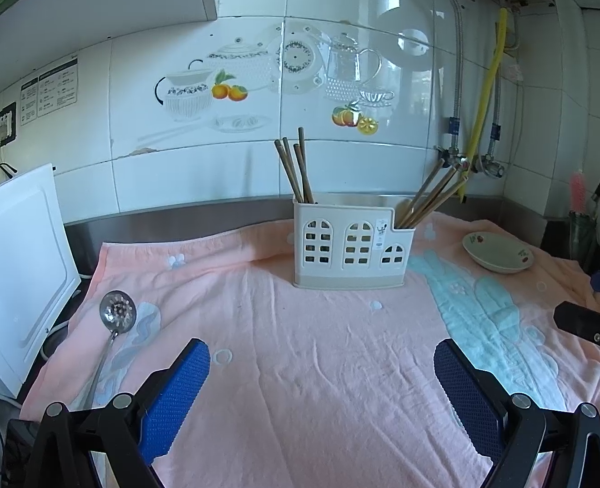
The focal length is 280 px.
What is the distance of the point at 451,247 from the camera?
0.58m

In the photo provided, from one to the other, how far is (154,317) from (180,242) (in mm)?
175

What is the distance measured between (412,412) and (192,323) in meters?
0.30

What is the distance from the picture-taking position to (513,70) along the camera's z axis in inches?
18.39

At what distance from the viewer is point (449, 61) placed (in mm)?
477

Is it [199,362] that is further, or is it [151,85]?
[151,85]

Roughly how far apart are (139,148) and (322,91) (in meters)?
0.35

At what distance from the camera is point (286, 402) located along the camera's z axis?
25.8cm

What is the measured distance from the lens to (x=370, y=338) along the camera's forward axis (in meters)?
0.35

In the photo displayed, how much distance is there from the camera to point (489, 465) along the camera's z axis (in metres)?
0.16

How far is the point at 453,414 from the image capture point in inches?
8.88

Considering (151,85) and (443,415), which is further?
(151,85)

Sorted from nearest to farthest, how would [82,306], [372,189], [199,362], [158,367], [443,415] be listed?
[199,362], [443,415], [158,367], [82,306], [372,189]

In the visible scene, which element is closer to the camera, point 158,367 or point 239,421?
point 239,421

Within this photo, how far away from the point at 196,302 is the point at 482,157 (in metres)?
0.71

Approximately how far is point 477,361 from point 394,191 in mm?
408

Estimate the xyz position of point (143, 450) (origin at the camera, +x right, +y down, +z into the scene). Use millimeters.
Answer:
(-44, 54, 51)

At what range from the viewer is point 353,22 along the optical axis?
0.41 metres

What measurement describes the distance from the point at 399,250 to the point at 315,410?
0.929 ft

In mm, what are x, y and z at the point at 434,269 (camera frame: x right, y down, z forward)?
(270, 48, 514)

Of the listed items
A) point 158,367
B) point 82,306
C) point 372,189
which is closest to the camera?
point 158,367

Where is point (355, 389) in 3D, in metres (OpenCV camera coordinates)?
(0.059, 0.158, 0.273)

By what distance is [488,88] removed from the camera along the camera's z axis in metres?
0.45
